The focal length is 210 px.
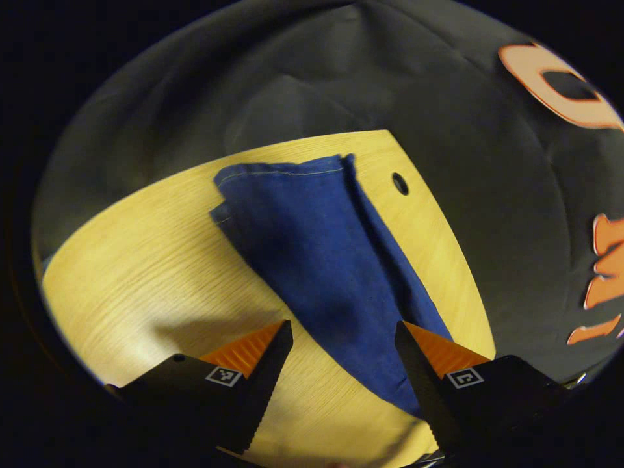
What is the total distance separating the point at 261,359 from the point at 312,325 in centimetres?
8.5

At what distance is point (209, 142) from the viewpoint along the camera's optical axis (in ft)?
1.780

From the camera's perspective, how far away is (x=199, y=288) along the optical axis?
135 millimetres

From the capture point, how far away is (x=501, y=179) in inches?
11.19

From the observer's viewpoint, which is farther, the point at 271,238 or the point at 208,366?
the point at 271,238

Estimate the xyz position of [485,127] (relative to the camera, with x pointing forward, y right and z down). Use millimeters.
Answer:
(239, 325, -246)

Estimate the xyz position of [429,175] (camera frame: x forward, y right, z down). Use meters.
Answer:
(0.423, 0.281, -0.165)

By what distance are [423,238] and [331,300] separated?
0.862ft

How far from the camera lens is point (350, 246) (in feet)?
0.743

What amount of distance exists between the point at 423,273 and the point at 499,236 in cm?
29.2

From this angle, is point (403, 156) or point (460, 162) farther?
point (403, 156)

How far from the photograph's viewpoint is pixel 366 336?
18.8 cm

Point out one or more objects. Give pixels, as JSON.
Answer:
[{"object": "wooden table", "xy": [151, 260]}, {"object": "jeans", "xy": [326, 260]}]

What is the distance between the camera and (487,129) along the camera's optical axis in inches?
9.49

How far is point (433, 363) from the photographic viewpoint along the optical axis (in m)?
0.071

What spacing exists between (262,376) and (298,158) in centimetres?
24.2

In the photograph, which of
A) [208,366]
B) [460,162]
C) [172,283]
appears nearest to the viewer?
[208,366]

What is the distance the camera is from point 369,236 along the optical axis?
251 mm
